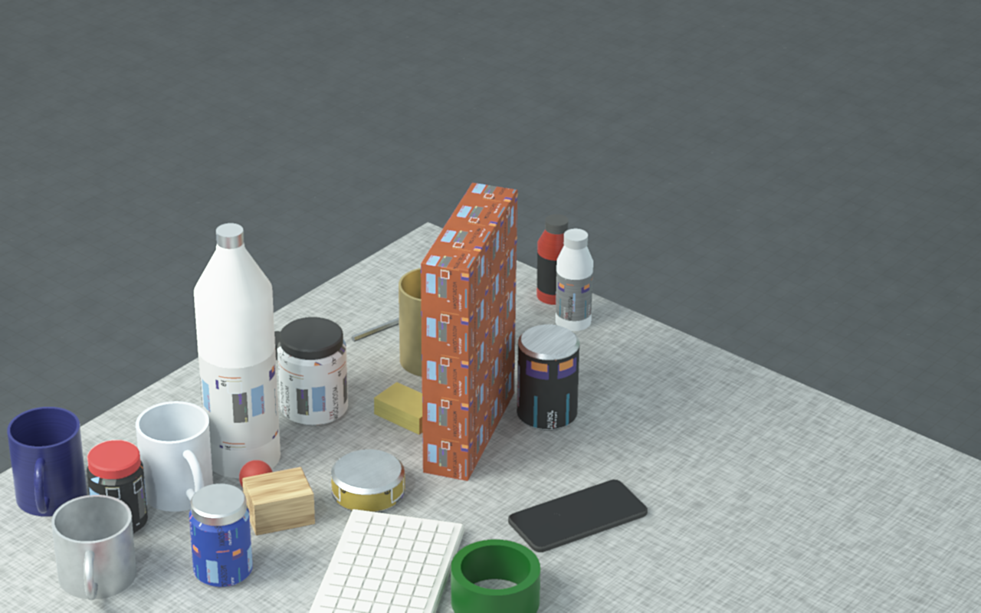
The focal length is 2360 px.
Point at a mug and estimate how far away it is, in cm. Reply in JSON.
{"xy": [46, 460], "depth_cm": 265.4}
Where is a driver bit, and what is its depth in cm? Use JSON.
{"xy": [375, 329], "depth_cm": 302.2}
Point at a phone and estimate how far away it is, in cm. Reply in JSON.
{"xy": [577, 516], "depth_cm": 269.1}
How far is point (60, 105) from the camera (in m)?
5.24
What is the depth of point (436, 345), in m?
2.67
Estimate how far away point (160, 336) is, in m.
4.45
